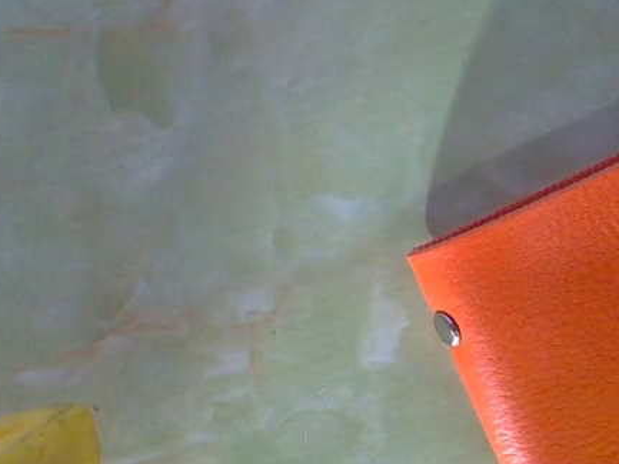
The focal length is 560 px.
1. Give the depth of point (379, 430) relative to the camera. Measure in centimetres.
~10.3 cm.
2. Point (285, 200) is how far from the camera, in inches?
~4.1 in.
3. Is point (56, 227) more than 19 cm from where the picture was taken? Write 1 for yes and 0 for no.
0
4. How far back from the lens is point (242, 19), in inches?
~4.1 in.
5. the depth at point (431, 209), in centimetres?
~10.1 cm.
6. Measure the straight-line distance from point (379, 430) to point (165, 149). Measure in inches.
~2.6 in.
